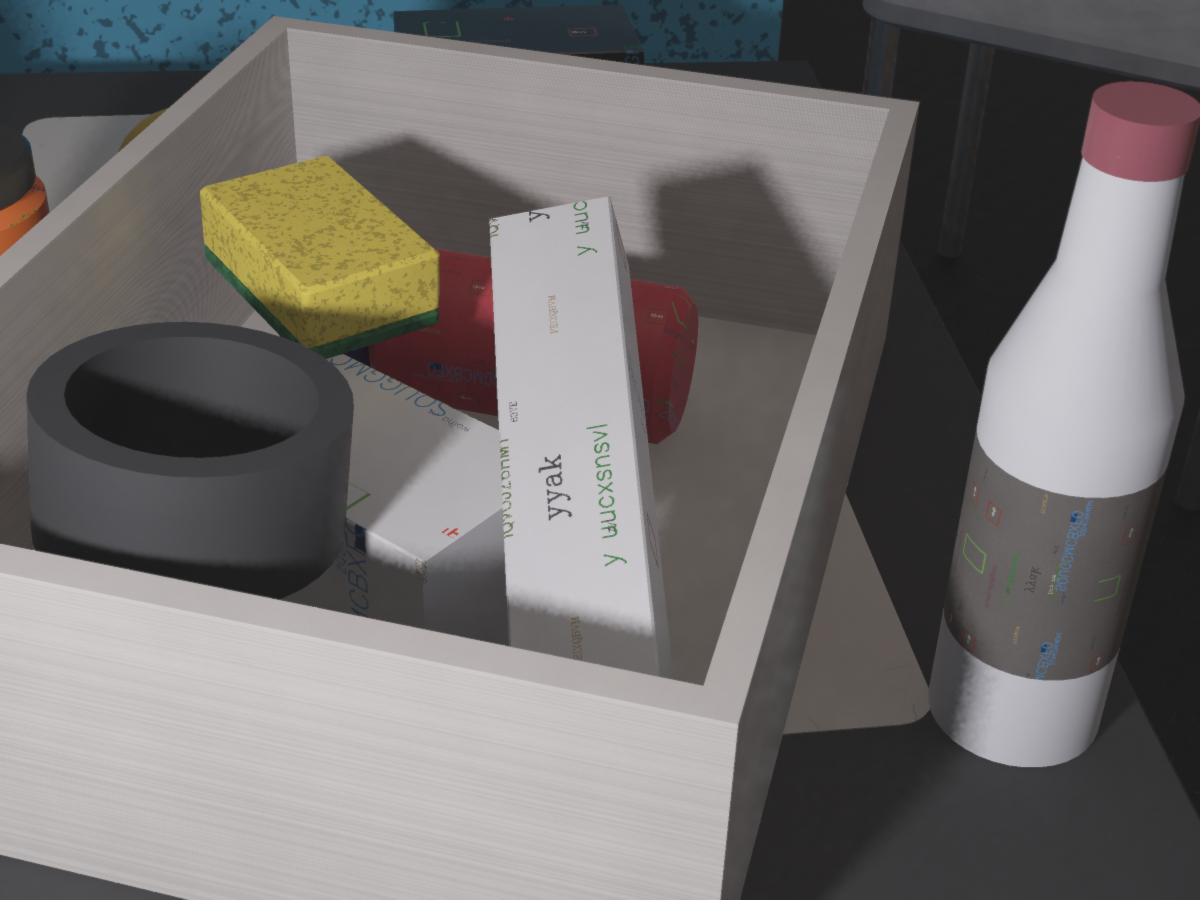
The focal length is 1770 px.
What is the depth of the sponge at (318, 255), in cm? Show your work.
Actual size ~ 6.6 cm
Endpoints: (264, 319), (372, 195)
Apparent size = sqrt((372 - 264)**2 + (319 - 195)**2) = 164 px
Distance from the camera = focal length * actual size / apparent size = 1770 * 6.6 / 164 = 71.2 cm
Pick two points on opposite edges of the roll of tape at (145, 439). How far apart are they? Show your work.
Actual size ~ 9.6 cm
Endpoints: (27, 416), (348, 481)
Apparent size = sqrt((348 - 27)**2 + (481 - 416)**2) = 328 px
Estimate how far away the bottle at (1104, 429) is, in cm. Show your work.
Actual size ~ 5.9 cm
Endpoints: (982, 398), (1171, 447)
Apparent size = sqrt((1171 - 982)**2 + (447 - 398)**2) = 195 px
Distance from the camera = focal length * actual size / apparent size = 1770 * 5.9 / 195 = 53.6 cm
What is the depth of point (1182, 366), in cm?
200.3
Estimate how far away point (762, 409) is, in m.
0.778
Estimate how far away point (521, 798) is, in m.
0.484
